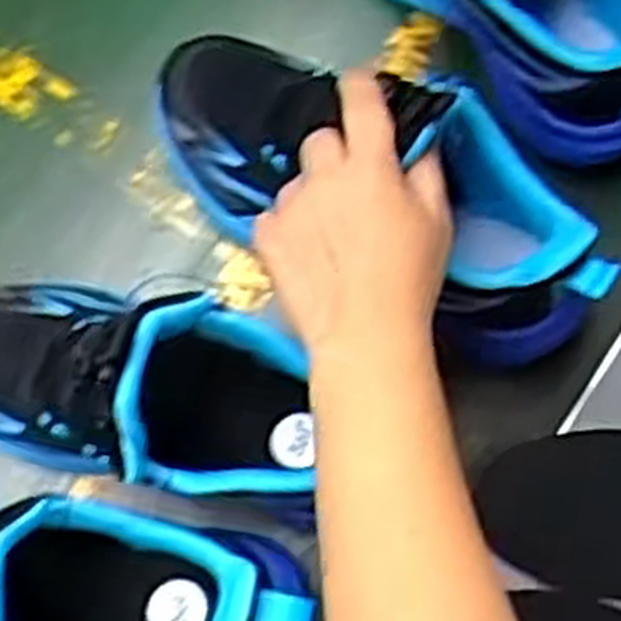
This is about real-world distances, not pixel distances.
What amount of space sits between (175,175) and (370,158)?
17.5 cm

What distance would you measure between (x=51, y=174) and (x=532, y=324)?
0.278 meters

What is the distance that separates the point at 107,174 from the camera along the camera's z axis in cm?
63.9

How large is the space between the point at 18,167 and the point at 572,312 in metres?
0.314

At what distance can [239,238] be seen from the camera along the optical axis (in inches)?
23.99

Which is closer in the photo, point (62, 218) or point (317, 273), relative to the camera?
point (317, 273)

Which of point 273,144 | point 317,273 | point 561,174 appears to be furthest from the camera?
point 561,174

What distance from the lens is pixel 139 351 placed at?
0.456 meters

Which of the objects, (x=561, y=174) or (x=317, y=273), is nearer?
(x=317, y=273)

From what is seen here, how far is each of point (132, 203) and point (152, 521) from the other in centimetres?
20.5

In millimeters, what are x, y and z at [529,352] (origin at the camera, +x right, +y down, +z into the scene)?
(109, 21, 568)

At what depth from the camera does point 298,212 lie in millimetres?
476

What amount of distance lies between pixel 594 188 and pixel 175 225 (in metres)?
0.231

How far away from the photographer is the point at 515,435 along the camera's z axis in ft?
1.966

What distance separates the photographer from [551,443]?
0.562 m

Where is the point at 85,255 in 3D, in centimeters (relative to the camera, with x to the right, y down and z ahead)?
(-12.1, -2.9, 62.8)

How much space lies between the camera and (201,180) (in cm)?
59.9

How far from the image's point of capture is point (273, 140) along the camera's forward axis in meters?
0.555

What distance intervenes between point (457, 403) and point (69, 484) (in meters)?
0.206

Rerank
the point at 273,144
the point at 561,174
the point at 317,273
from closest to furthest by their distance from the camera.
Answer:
1. the point at 317,273
2. the point at 273,144
3. the point at 561,174

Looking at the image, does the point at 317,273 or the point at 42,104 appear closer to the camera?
the point at 317,273

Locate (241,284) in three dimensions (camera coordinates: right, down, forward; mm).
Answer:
(-37, -14, 621)

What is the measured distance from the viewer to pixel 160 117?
2.024 feet
